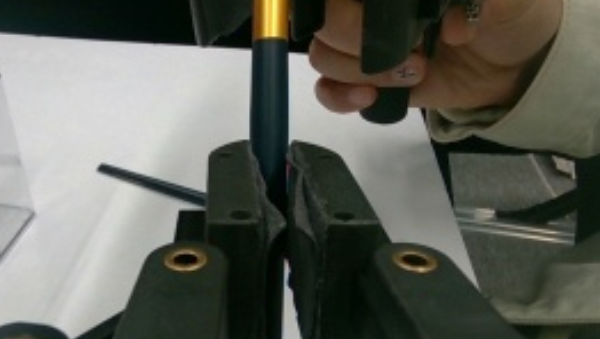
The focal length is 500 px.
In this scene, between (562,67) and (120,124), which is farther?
(120,124)

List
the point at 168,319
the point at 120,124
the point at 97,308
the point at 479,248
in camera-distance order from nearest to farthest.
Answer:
the point at 168,319 < the point at 97,308 < the point at 120,124 < the point at 479,248

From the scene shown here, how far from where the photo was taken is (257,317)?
86mm

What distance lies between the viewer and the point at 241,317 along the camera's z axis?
84 mm

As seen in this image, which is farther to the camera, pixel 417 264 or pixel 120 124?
pixel 120 124

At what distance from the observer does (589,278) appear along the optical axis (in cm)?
30.9

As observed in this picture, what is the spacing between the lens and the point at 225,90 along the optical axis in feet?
1.402

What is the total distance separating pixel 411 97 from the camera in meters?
0.283

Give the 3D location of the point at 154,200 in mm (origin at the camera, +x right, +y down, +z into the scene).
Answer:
(-90, 19, 296)

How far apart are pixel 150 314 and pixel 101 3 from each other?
2.727 ft

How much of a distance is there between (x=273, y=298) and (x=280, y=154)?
0.097 ft

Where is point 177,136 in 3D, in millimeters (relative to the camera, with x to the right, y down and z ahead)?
(-91, -24, 360)

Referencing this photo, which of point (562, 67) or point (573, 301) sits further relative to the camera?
point (573, 301)

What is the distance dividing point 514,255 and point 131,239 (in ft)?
5.138

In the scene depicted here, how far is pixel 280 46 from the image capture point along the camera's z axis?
0.105 m

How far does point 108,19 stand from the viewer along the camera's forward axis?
789 millimetres

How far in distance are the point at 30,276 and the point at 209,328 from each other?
0.718 ft

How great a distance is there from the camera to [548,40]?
0.269 metres

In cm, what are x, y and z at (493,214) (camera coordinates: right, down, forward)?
(63.9, 15.4, 175.0)

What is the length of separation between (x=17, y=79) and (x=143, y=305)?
428 mm

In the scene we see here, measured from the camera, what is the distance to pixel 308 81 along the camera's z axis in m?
0.456

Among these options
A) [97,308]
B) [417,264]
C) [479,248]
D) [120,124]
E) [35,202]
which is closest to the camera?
[417,264]

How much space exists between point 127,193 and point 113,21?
583 mm
